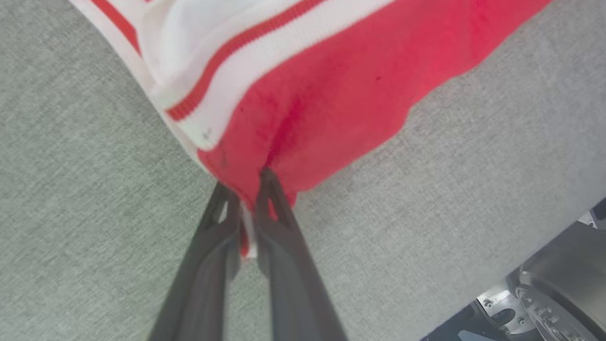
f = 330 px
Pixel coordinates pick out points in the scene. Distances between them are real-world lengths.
point-to-point distance the point at (x=142, y=283)–the point at (x=570, y=317) = 425 millimetres
the point at (x=111, y=249) distance from lens = 127 millimetres
the point at (x=142, y=283) z-depth = 134 millimetres
point-to-point distance the point at (x=111, y=249)–the point at (x=455, y=220) = 154 millimetres
